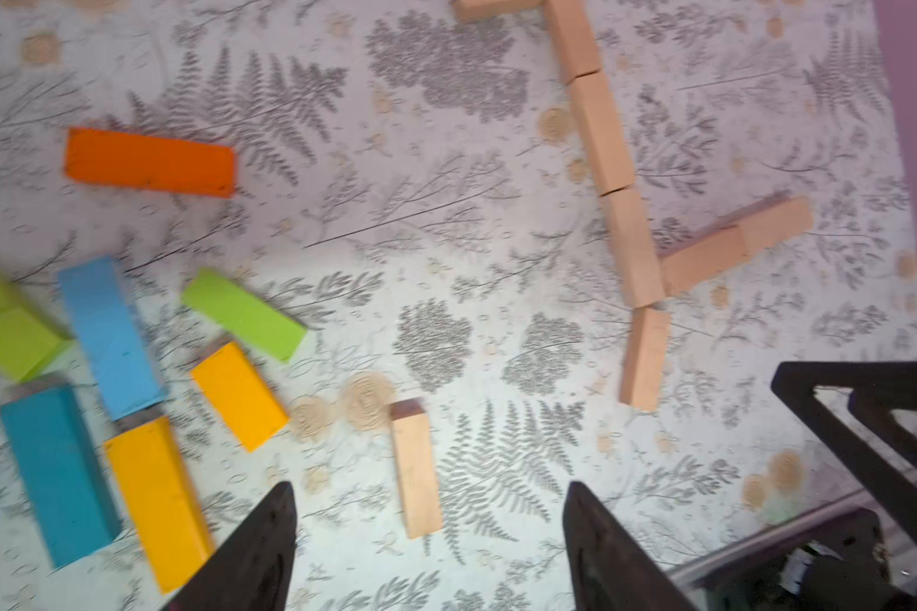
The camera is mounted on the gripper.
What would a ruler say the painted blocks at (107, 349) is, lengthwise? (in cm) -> It measures roughly 8.6 centimetres.
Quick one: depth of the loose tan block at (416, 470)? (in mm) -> Close to 262 millimetres.
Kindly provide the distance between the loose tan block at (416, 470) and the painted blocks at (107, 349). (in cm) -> Roughly 19.9 centimetres in a straight line.
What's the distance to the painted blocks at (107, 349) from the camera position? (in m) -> Close to 0.225 metres.
